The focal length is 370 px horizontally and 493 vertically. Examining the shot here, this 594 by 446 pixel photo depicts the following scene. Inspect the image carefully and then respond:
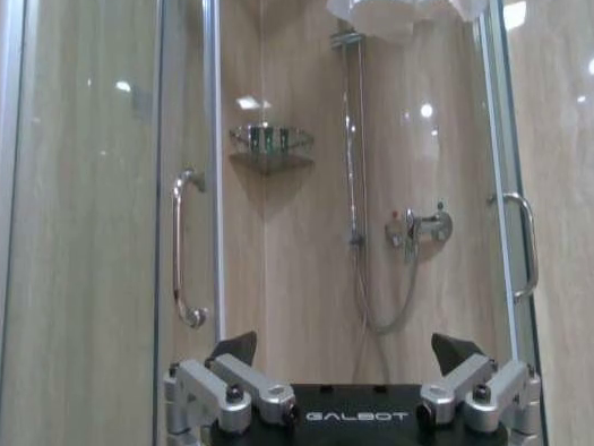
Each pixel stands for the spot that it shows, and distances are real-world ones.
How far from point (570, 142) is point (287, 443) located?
1105mm

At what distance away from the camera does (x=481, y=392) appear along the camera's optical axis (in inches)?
4.81

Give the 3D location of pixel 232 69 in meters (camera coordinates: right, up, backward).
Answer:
(-0.213, 0.396, -1.291)

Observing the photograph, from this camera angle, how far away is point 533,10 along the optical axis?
1000 mm

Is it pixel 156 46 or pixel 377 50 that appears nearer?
pixel 156 46

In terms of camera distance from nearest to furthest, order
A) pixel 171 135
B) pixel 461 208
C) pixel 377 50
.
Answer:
pixel 171 135, pixel 461 208, pixel 377 50

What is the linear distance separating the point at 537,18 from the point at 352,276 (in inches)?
30.68

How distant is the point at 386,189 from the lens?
115.8 cm

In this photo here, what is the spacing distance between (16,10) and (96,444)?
1.963 ft

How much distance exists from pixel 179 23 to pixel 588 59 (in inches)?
40.36

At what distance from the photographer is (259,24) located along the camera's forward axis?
147.3 cm

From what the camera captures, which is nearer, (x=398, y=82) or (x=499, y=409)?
(x=499, y=409)

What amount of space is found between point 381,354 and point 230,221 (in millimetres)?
569

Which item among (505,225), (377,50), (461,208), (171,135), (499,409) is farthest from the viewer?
(377,50)

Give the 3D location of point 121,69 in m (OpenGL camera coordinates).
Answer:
(-0.259, 0.173, -0.578)

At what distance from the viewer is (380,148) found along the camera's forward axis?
3.888 feet

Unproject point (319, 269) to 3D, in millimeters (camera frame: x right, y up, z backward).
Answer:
(84, -116, -1243)

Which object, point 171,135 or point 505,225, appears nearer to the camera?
point 171,135

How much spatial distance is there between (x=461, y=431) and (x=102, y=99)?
62.1 centimetres

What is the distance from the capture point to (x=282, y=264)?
4.327ft

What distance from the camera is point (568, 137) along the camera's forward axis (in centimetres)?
92.0

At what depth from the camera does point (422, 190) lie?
3.613 ft

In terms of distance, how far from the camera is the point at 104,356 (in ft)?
1.69
